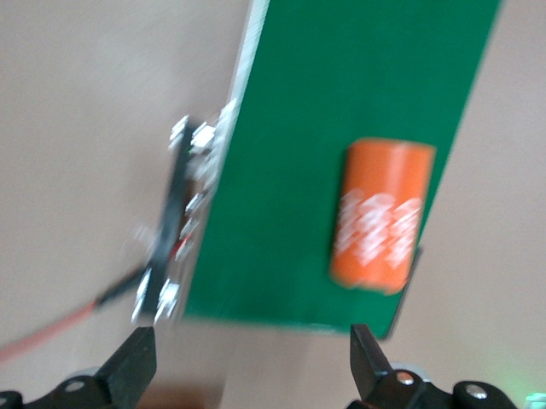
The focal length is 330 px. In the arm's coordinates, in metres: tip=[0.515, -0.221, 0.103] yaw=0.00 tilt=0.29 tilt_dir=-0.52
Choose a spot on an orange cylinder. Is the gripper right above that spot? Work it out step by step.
Orange cylinder: pixel (380, 216)
Going straight down, the gripper lands at: (240, 291)
Offset right in the picture ≈ 0.081 m
Offset up in the picture ≈ 0.048 m
Picture right, in the arm's axes = (cos(yaw), sin(yaw)) = (cos(0.00), sin(0.00)) = (1.000, 0.000)
Picture up, in the arm's axes = (-sin(yaw), cos(yaw)) = (0.000, 1.000)
Move = offset right × picture right + offset up × picture up = 0.081 × (1.000, 0.000) + 0.048 × (0.000, 1.000) = (0.081, 0.048) m
New position = tip + move = (0.515, -0.221) + (0.081, 0.048) = (0.596, -0.173) m
Length of the move = √(0.081² + 0.048²) = 0.094 m
Lined up (within 0.02 m)? 0.094 ≥ 0.02, so no
